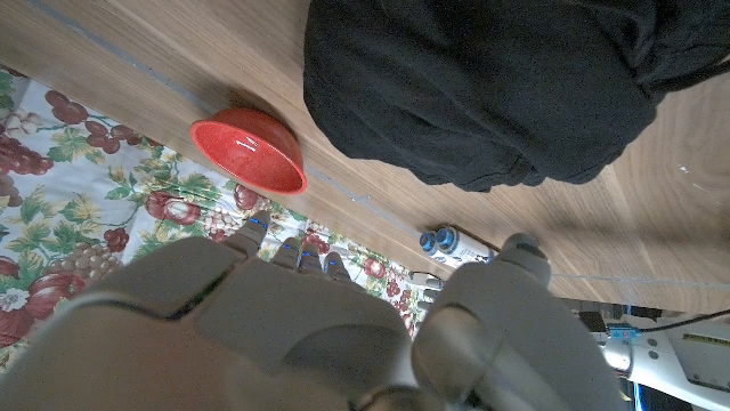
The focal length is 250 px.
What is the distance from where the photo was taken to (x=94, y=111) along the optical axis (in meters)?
0.489

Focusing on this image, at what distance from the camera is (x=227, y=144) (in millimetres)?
385

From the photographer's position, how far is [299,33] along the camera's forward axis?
225mm

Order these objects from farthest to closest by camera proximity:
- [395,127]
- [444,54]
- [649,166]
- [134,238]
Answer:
[134,238] → [649,166] → [395,127] → [444,54]

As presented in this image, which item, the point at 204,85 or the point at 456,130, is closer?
the point at 456,130

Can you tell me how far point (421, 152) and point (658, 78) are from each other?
0.145 metres

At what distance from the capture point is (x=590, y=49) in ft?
0.464

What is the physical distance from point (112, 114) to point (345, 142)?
1.686 ft

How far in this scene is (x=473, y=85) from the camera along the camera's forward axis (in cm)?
16.4

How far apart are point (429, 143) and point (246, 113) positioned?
0.749ft

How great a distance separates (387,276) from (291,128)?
2.177 ft

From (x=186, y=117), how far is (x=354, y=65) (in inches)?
14.21

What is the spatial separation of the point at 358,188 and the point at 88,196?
511 millimetres

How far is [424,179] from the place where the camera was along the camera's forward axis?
326 mm

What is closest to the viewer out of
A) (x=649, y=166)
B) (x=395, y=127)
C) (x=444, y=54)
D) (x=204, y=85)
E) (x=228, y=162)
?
(x=444, y=54)

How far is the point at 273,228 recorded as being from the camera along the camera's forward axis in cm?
68.0

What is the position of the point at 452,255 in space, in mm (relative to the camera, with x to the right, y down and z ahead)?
(180, 78, 491)

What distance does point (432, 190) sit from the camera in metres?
0.399

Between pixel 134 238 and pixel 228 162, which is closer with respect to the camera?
pixel 228 162

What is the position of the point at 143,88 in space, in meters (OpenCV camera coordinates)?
(-0.316, -0.166, 0.368)

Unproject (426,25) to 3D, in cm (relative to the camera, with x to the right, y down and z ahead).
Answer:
(3.9, -10.3, 15.1)

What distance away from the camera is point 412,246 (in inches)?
27.23

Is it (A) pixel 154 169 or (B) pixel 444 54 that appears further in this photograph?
(A) pixel 154 169
